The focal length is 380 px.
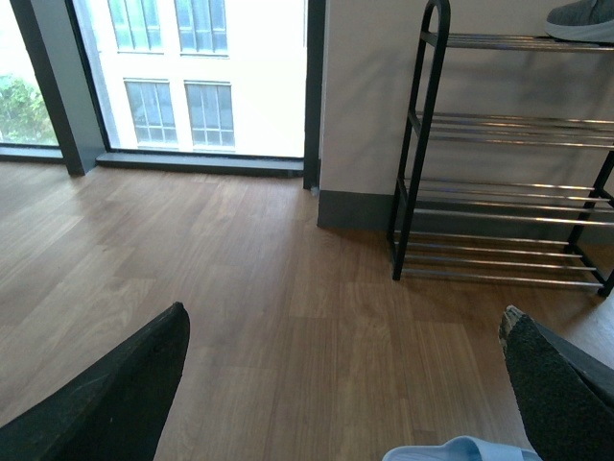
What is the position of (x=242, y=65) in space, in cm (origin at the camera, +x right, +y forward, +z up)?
(-24.1, 142.5, 63.6)

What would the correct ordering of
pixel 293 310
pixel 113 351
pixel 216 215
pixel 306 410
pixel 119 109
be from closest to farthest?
pixel 113 351 < pixel 306 410 < pixel 293 310 < pixel 216 215 < pixel 119 109

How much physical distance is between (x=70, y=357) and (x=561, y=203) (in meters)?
1.259

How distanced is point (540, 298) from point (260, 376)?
0.650 meters

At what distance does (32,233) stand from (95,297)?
1.340 ft

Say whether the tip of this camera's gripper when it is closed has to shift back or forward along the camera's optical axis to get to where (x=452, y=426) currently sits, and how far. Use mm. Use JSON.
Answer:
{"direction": "forward", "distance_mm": 503}

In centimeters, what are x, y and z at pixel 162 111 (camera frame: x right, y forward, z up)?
(-57.9, 153.2, 49.9)

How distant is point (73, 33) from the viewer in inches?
53.91

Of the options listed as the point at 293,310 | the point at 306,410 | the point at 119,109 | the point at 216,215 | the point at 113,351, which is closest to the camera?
the point at 113,351

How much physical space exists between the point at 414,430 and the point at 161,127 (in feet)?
4.722

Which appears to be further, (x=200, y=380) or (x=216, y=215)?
(x=216, y=215)

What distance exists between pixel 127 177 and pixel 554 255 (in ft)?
4.689

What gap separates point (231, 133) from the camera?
5.104 ft

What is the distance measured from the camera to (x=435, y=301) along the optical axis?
850 millimetres

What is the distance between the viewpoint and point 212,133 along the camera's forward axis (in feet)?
5.127

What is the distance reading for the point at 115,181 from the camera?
4.587 feet

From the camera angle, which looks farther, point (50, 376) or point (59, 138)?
point (59, 138)

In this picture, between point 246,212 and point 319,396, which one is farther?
point 246,212

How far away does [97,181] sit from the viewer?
1.405m

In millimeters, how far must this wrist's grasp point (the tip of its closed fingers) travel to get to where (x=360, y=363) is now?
647

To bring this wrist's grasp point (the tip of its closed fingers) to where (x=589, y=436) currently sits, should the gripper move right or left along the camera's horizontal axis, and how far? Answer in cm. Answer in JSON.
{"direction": "right", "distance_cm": 4.4}

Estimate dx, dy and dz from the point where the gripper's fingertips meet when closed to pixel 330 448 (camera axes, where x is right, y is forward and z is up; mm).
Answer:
(27, 475, -299)

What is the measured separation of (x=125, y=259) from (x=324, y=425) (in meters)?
0.660

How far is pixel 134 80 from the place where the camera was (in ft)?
4.845

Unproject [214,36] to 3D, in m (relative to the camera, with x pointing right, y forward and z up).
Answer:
(-0.335, 1.381, 0.722)

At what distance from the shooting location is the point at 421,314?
0.814 m

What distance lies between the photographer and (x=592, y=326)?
2.613ft
